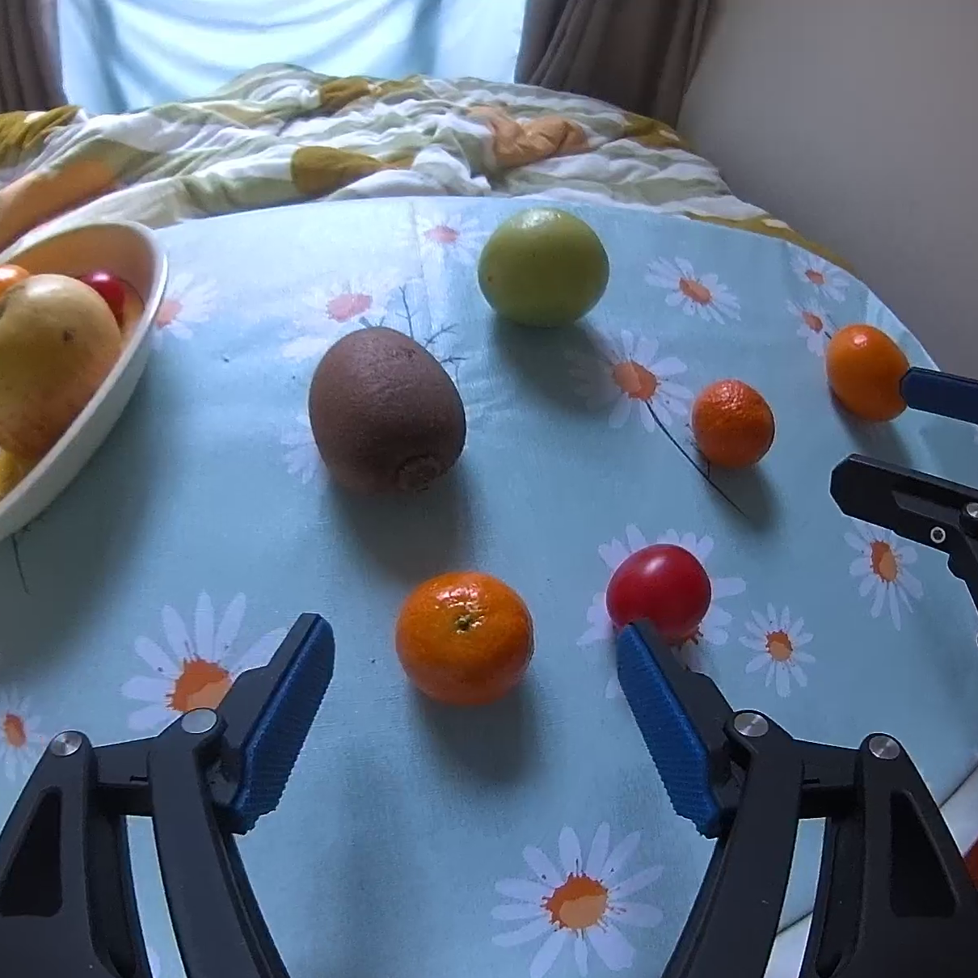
To place the green apple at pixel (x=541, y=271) at the bowl at pixel (x=128, y=250), which direction across the image would it travel, left or right?
=> left
In the picture, is the kiwi further left or further right than the green apple?
=> left
Is the kiwi wider than a width of 4 in?
=> No
To place the small red tomato at pixel (x=663, y=585) at the green apple, would a person move it down or up in the picture?
=> up
To reach the bowl at pixel (x=128, y=250), which way would the small red tomato at pixel (x=663, y=585) need to slide across the image, right or left?
=> left
Tell me whether the kiwi needs to go down or up in the image to reach the bowl at pixel (x=128, y=250).
=> up
